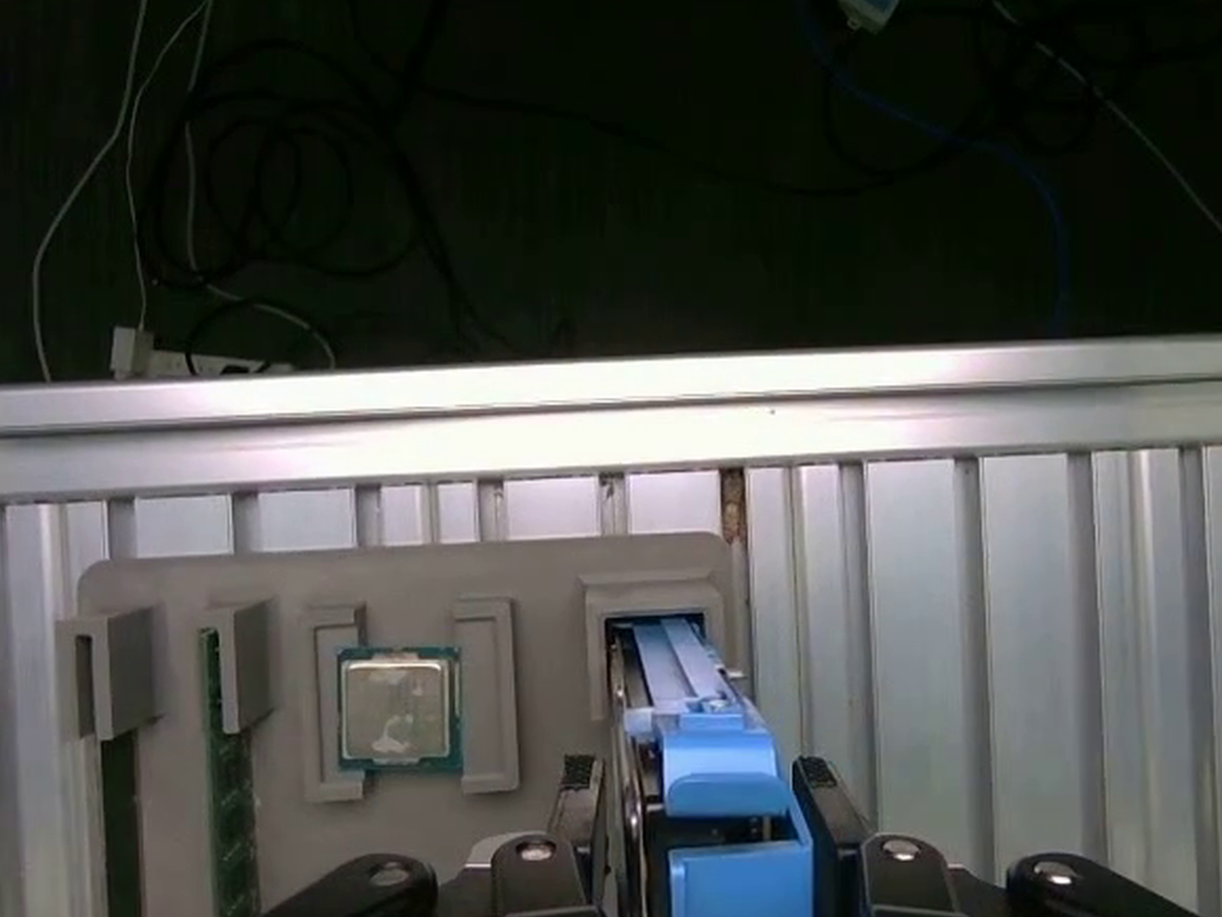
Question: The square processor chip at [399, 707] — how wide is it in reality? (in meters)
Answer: About 0.036 m.

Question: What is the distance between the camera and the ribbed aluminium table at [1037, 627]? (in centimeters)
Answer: About 28.3 cm.

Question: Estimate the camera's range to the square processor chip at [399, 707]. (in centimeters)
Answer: About 25.2 cm.

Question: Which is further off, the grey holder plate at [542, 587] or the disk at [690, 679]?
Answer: The grey holder plate.

